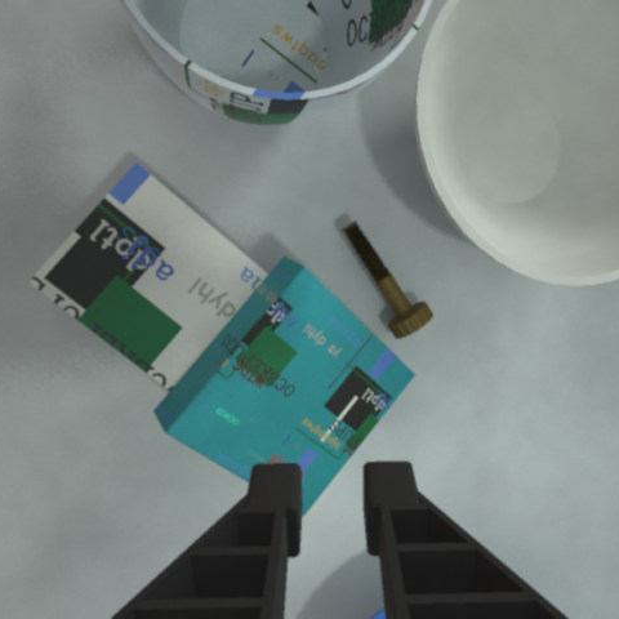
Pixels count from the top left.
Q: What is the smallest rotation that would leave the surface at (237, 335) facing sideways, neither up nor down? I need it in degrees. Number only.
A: 24
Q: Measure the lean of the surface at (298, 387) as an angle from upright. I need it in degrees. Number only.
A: 67
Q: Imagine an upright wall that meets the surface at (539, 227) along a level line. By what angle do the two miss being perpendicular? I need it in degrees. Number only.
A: 48
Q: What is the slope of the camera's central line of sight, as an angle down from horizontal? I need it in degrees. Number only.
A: 80
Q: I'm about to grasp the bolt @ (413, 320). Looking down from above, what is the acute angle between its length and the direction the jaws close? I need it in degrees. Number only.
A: 57
